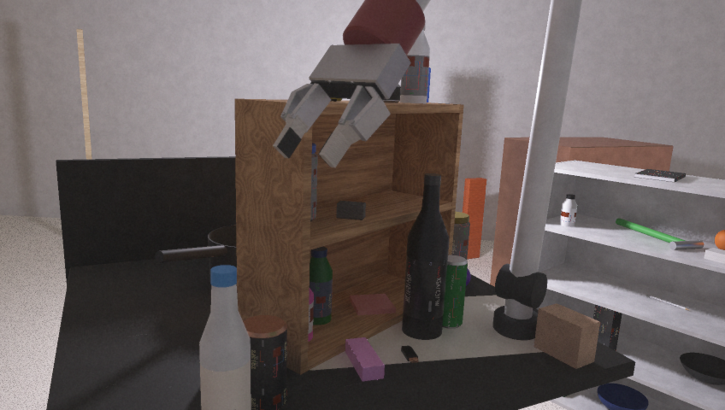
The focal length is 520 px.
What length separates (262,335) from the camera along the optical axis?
69.6 cm

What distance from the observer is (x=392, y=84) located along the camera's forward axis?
1.767ft

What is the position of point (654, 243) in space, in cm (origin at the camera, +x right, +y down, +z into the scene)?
(96.5, 12.9, 173.1)

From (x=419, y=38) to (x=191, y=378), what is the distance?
0.730 metres

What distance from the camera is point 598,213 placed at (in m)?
2.062

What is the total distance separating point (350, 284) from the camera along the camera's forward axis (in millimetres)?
1148

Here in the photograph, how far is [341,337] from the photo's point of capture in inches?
36.33

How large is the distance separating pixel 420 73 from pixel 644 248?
1.097 m

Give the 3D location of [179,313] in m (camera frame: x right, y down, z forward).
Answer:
(-0.359, 0.214, 1.027)

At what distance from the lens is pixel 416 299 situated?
94.8cm

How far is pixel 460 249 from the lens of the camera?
1.275 m

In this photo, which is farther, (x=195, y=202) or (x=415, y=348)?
(x=195, y=202)

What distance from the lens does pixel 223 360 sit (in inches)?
24.07

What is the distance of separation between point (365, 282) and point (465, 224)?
0.287 metres

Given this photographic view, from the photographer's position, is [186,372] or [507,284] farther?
[507,284]

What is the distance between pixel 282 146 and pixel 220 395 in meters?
0.307

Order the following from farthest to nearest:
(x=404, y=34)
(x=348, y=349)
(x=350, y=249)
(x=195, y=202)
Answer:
(x=195, y=202) > (x=350, y=249) > (x=348, y=349) > (x=404, y=34)
